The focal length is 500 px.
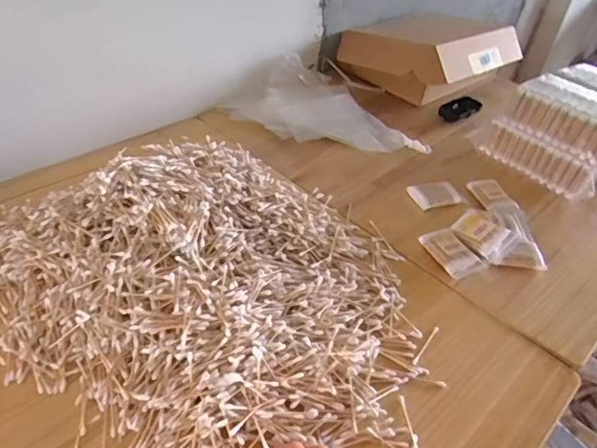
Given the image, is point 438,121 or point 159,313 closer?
point 159,313

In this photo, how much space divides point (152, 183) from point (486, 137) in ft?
2.323

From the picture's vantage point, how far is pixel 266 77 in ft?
3.837

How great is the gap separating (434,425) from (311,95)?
78.6 centimetres

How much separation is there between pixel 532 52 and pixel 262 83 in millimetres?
1991

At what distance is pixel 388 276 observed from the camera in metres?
0.755

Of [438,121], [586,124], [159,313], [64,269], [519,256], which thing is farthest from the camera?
[438,121]

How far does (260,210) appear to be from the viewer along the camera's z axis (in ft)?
2.509

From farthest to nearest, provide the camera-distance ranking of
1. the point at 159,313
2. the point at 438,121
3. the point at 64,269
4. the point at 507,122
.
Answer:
1. the point at 438,121
2. the point at 507,122
3. the point at 64,269
4. the point at 159,313

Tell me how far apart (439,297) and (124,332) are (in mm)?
447

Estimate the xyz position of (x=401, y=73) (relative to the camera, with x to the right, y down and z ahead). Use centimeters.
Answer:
(23.6, -34.5, 115.1)

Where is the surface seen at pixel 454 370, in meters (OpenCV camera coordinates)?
(0.198, 0.187, 0.639)

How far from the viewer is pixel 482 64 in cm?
122.1

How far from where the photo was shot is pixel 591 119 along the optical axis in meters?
0.906

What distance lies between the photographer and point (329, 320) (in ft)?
2.129

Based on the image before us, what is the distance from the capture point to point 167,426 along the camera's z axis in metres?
0.526

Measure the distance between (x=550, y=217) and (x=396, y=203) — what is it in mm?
278

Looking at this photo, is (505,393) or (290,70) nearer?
(505,393)

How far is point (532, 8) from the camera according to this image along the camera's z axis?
2.191 metres

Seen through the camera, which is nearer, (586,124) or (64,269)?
(64,269)

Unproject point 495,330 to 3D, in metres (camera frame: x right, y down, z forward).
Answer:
(0.277, 0.149, 0.708)

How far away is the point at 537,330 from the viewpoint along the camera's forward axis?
71.0 centimetres

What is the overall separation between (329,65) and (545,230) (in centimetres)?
68.2
